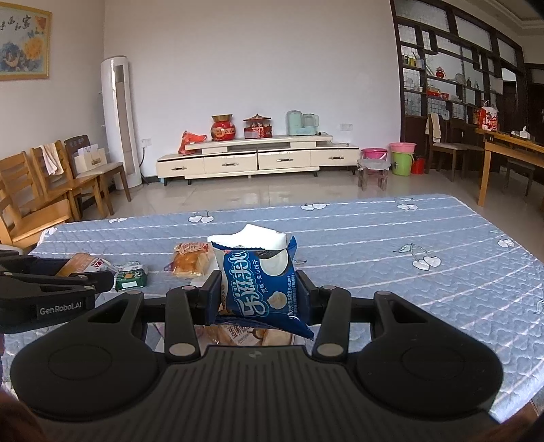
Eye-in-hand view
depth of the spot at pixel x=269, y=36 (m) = 2.17
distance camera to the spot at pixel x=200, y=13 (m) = 2.03
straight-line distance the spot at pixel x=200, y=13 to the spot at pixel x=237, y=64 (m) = 0.78
